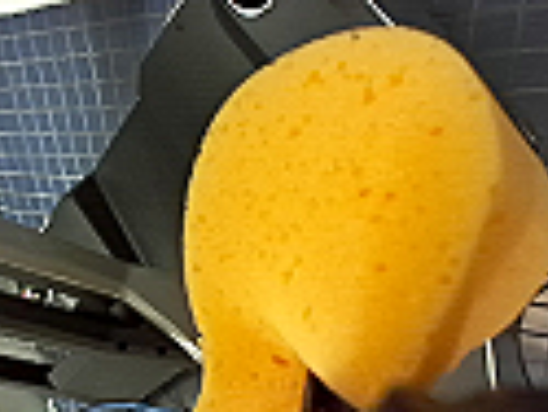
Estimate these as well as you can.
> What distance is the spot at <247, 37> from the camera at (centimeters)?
34.5 cm from the camera.
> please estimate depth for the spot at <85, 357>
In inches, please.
11.5 in.
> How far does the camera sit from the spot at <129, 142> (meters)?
Somewhere near 0.500 m.
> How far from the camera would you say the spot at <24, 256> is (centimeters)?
Depth: 27.0 cm.
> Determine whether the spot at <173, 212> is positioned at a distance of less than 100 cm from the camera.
yes
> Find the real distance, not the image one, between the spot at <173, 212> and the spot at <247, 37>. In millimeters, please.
Roughly 218 mm.
